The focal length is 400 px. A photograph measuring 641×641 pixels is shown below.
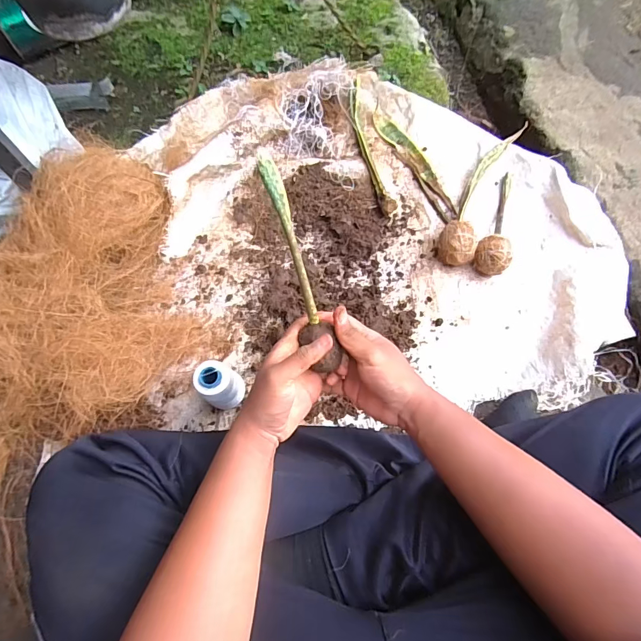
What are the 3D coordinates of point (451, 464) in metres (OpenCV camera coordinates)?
(0.127, 0.140, 0.387)

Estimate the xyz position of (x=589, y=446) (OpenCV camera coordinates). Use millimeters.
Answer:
(269, 126, 399)

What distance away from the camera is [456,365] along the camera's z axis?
62.3 cm

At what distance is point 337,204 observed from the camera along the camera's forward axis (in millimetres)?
707

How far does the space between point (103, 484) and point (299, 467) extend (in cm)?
20.9

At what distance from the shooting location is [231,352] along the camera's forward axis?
614 millimetres

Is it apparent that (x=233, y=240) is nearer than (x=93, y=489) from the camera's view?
No

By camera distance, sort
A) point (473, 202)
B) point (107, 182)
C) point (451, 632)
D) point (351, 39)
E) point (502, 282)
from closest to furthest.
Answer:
point (451, 632) < point (107, 182) < point (502, 282) < point (473, 202) < point (351, 39)

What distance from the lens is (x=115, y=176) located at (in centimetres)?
60.1

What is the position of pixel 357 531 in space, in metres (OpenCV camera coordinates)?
(0.041, 0.233, 0.442)

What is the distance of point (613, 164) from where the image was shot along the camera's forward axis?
29.52 inches

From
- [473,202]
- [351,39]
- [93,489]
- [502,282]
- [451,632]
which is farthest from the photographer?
[351,39]

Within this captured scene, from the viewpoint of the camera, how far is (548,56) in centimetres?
84.8

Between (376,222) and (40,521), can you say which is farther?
(376,222)

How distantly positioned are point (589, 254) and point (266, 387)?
61.0 centimetres

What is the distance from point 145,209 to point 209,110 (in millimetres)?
273

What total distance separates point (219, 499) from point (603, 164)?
86.5 centimetres

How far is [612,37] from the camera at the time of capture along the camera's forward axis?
86.5cm

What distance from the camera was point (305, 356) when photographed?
0.398 m

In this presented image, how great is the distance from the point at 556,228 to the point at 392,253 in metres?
0.307

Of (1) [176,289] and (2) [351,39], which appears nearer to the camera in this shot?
(1) [176,289]

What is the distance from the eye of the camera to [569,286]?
64.6 cm

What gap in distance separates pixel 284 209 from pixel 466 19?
0.873 meters
